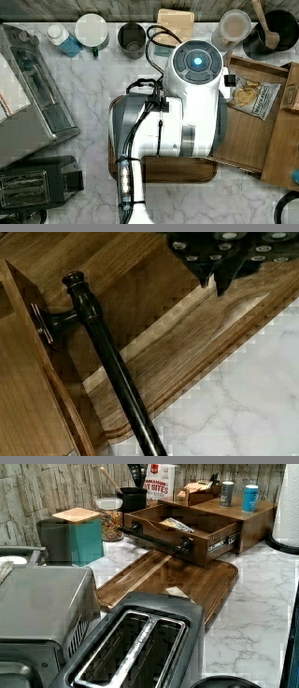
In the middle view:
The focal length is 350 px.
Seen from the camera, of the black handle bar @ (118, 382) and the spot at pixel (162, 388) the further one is the spot at pixel (162, 388).
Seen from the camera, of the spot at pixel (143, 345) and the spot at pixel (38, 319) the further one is the spot at pixel (143, 345).
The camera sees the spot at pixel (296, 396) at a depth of 0.431 m.
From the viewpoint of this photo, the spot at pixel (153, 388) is 0.427 m away.
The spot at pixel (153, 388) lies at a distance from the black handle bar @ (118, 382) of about 0.077 m.
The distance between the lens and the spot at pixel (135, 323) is 0.435 m.
